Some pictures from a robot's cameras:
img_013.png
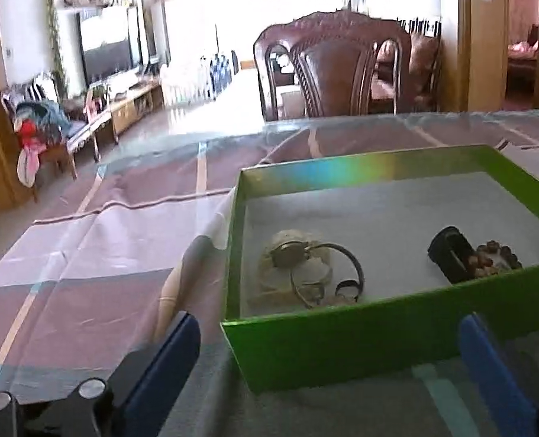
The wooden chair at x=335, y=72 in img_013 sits 0.96 meters from the camera.
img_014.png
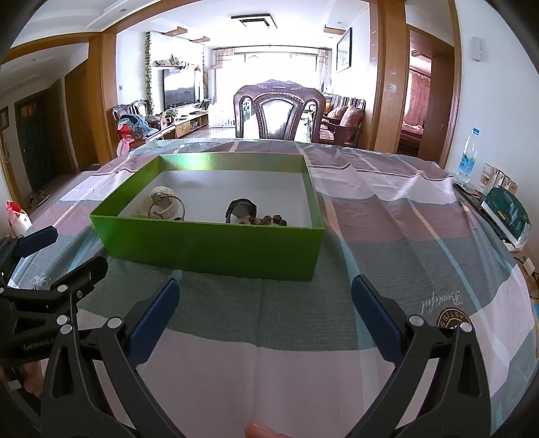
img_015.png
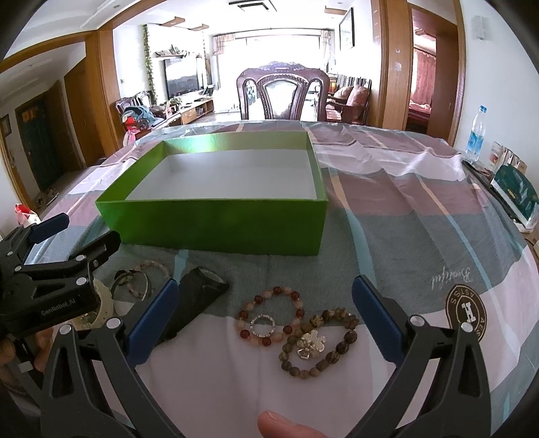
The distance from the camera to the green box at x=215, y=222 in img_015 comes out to 0.20 meters.
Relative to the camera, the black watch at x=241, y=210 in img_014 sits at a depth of 0.30 meters.
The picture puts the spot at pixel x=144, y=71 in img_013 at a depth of 4.84 meters.
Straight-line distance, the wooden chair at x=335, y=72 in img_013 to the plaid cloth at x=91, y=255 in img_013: 0.82 meters.
